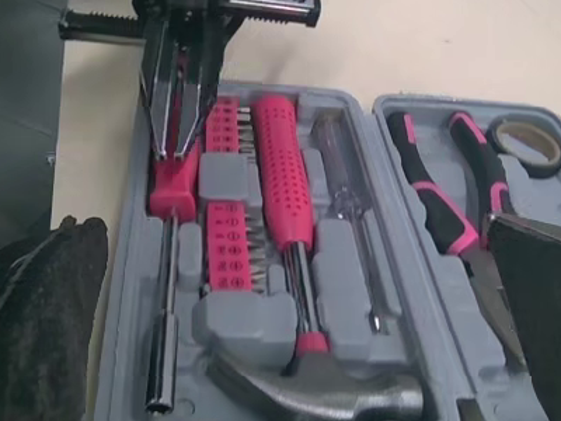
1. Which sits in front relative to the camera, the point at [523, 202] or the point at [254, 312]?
The point at [254, 312], by the look of it.
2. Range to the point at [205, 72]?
The camera is 9.4 inches from the point at [205, 72].
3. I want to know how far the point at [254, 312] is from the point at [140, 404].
About 1.9 inches, straight-line.
